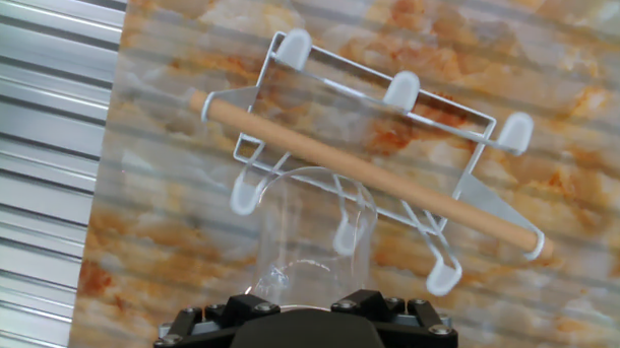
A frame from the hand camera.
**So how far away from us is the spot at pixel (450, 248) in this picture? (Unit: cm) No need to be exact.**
~50 centimetres

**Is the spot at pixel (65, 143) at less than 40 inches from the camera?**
yes

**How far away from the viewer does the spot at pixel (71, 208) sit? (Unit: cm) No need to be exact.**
~51 centimetres

